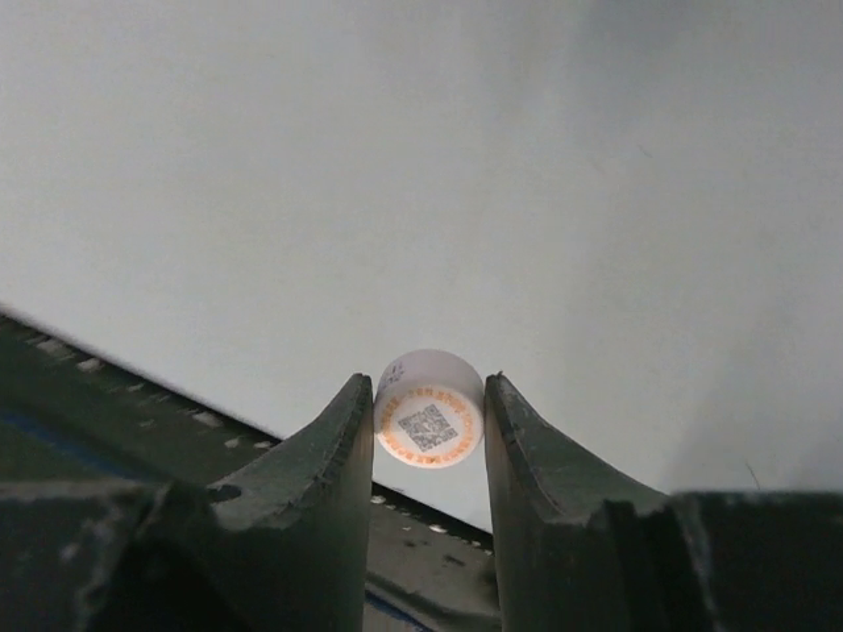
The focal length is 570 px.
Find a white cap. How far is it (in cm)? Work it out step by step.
Position in the image: (430, 385)
Endpoints: (428, 350), (428, 468)
Apparent size = 468 - 350 = 118 px
Physical size ≈ 3.0 cm
Depth = focal length * physical size / apparent size = 570 * 3.0 / 118 = 14.5 cm
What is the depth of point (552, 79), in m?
0.213
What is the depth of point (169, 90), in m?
0.258
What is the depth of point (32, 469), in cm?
34.3
